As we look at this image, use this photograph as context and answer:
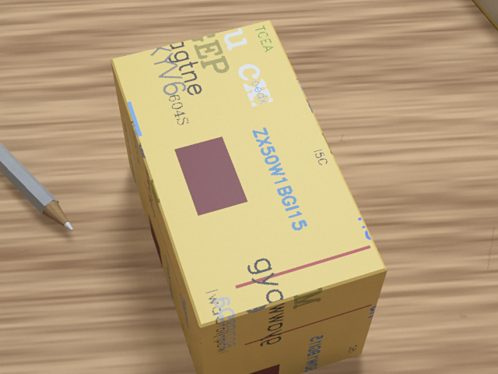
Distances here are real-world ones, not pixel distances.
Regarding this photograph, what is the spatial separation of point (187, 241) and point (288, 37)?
7.02 inches

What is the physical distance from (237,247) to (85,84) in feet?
0.542

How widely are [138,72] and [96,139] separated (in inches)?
3.23

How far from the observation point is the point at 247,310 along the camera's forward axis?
289 millimetres

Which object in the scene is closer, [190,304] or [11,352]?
[190,304]

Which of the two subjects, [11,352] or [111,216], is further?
[111,216]

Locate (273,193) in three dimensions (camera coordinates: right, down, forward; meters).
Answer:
(0.008, 0.002, 0.313)

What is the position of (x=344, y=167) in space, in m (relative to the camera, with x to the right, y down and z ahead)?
(0.043, -0.009, 0.408)

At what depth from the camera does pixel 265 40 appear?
1.148ft

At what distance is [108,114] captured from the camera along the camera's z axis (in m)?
0.422

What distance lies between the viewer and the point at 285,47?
1.462 ft

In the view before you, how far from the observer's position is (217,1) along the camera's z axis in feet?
1.513

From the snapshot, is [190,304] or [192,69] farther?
[192,69]

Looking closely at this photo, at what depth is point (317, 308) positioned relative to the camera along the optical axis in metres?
0.306

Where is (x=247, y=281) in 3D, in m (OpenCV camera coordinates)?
(-0.001, 0.031, 0.295)

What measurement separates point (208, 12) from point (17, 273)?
0.545ft

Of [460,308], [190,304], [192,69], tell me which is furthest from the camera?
[460,308]

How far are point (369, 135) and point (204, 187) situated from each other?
0.420 ft

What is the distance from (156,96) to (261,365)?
0.349 ft

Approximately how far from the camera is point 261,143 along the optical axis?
1.063 feet

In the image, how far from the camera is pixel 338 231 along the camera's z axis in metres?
0.305

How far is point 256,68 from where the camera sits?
343mm

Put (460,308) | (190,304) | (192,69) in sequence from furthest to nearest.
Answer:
(460,308) → (192,69) → (190,304)
